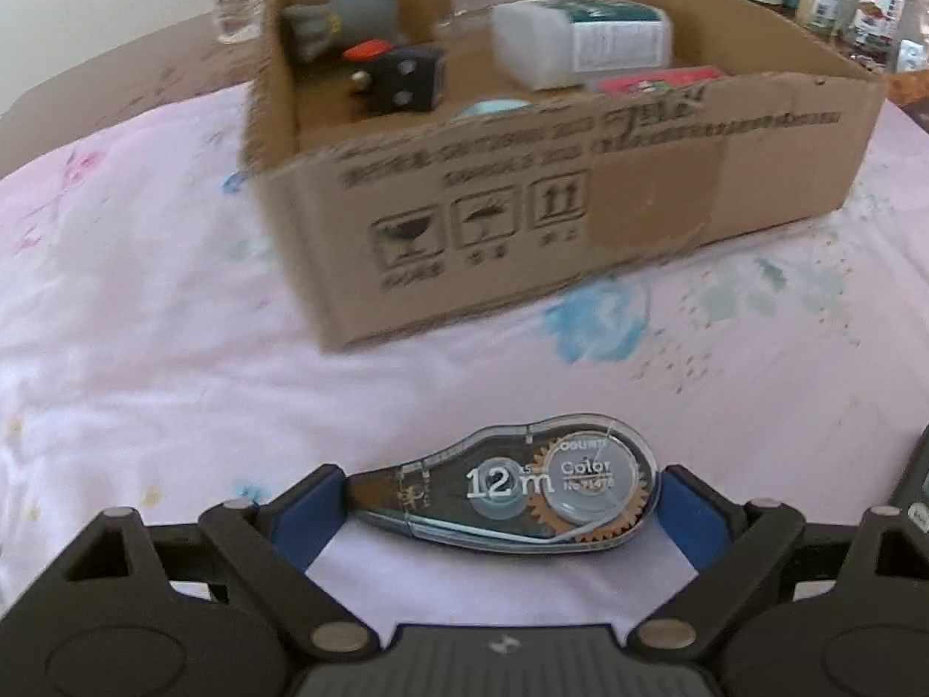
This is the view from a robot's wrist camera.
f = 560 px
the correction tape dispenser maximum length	82 millimeters
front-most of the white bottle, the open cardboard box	the open cardboard box
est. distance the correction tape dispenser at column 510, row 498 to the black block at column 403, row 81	197 millimeters
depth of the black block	238 millimeters
